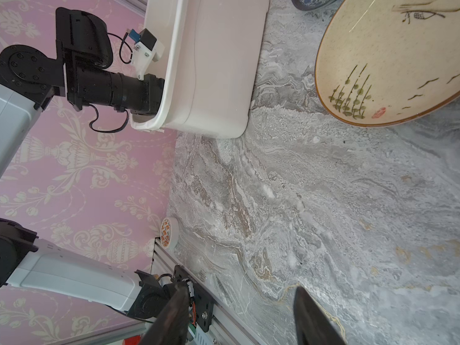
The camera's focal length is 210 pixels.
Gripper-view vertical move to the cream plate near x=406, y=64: up
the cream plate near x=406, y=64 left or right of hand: right
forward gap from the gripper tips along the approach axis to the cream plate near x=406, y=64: 7.7 inches
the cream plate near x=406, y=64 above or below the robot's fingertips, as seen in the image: above
